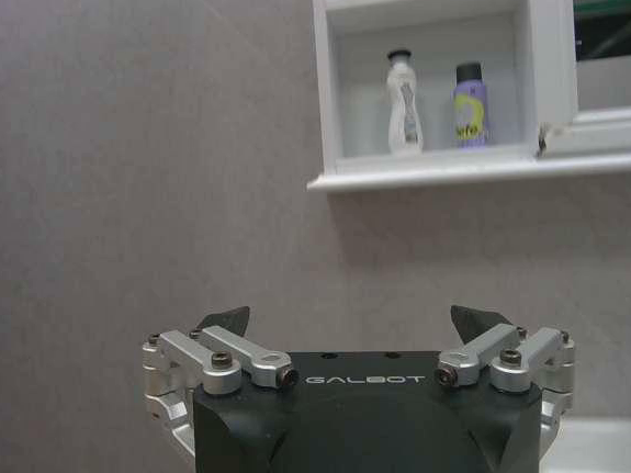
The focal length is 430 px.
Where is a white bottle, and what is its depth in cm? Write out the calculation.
Location: (406, 127)
Edge pixels: (403, 49), (405, 154)
Apparent span = sqrt((405 - 403)^2 + (154 - 49)^2) = 105 px
Real span ≈ 14.7 cm
Distance from the camera = focal length * real span / apparent span = 430 * 14.7 / 105 = 60.2 cm
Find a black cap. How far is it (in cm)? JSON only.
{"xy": [466, 71], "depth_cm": 58.9}
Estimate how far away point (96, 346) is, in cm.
80.1
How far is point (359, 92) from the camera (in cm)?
67.7
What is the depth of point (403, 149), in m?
0.589
